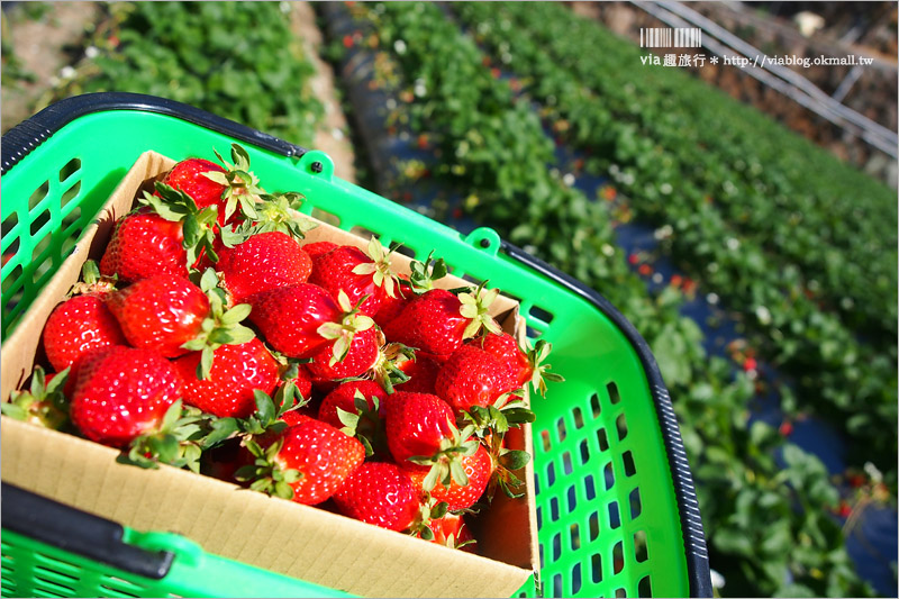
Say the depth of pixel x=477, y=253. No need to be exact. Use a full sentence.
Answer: The distance between the lens and pixel x=477, y=253 is 16in.
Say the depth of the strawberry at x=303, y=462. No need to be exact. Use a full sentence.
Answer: The distance between the lens and the strawberry at x=303, y=462 is 11in.
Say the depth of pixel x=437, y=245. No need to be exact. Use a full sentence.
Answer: The distance between the lens and pixel x=437, y=245 is 16in.
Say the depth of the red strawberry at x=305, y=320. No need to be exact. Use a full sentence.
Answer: The distance between the lens and the red strawberry at x=305, y=320 is 12in.
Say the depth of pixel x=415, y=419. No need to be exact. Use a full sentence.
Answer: The distance between the lens and pixel x=415, y=419 is 12in.
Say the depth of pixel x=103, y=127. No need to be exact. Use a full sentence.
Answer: The distance between the lens and pixel x=103, y=127 is 14in.
